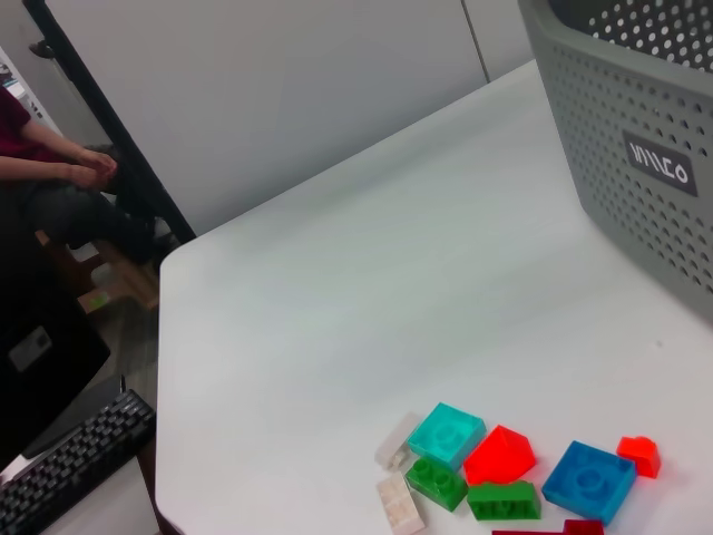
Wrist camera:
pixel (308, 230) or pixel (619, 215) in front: Pixel (619, 215).
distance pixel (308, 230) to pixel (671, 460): 415 mm.
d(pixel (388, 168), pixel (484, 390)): 349 mm.
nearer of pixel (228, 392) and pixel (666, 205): Pixel (666, 205).
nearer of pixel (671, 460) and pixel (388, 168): Pixel (671, 460).
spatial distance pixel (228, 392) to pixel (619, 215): 293 mm.
